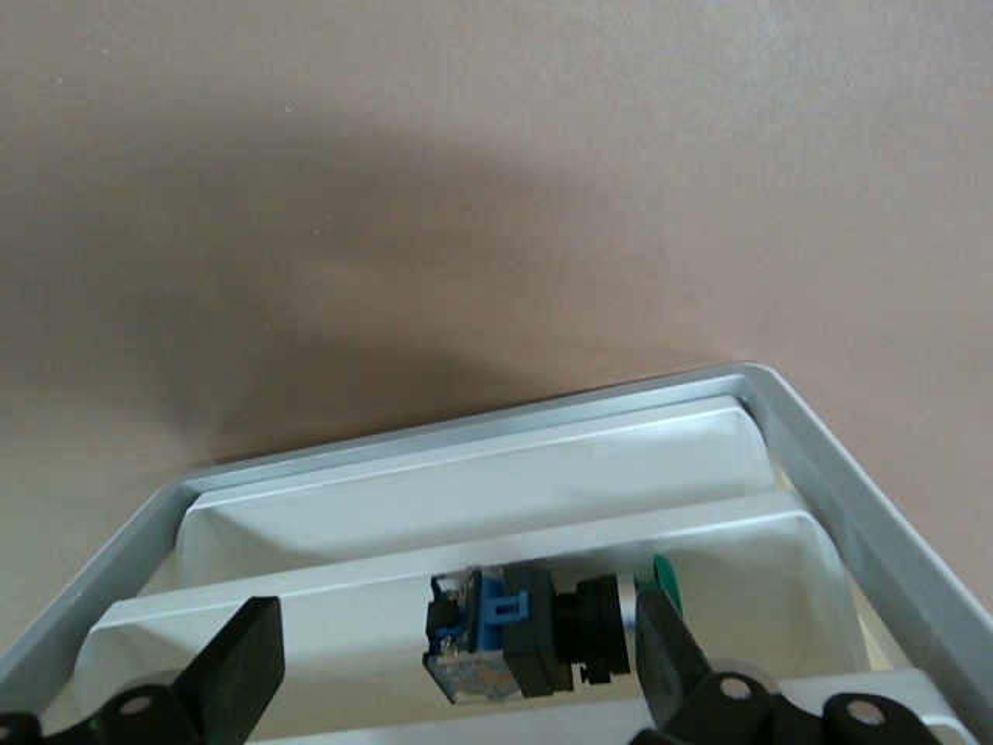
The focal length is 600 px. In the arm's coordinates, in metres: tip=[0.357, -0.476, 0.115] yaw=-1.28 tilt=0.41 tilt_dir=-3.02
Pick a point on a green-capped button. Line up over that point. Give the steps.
Green-capped button: pixel (536, 634)
Where the gripper would land: (463, 606)
Error right in the image ≈ 0.020 m
Error up in the image ≈ -0.011 m
Image right, in the arm's axes = (cos(yaw), sin(yaw)) = (cos(-1.28), sin(-1.28)) = (0.287, -0.958)
Image up, in the arm's axes = (-sin(yaw), cos(yaw)) = (0.958, 0.287)
Move = error right × image right + error up × image up = 0.020 × (0.287, -0.958) + (-0.011) × (0.958, 0.287) = (-0.005, -0.022) m
Target = tip + move = (0.357, -0.476) + (-0.005, -0.022) = (0.352, -0.498) m
Distance to move = √((-0.005)² + (-0.022)²) = 0.023 m
Lined up to begin with (within 0.02 m)? 0.023 ≥ 0.02, so no
